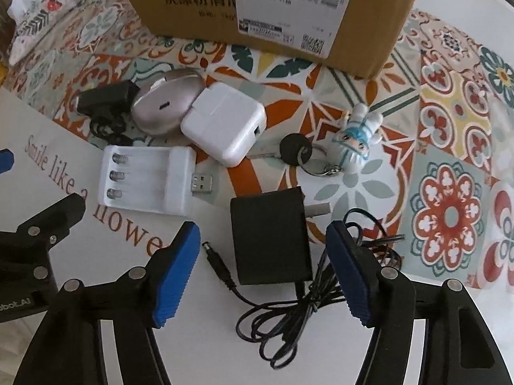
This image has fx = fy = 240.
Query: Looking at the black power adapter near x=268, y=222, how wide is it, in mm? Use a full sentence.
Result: The width of the black power adapter near x=268, y=222 is 40 millimeters.
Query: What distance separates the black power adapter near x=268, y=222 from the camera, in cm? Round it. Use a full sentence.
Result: Seen from the camera, the black power adapter near x=268, y=222 lies at a depth of 13 centimeters.
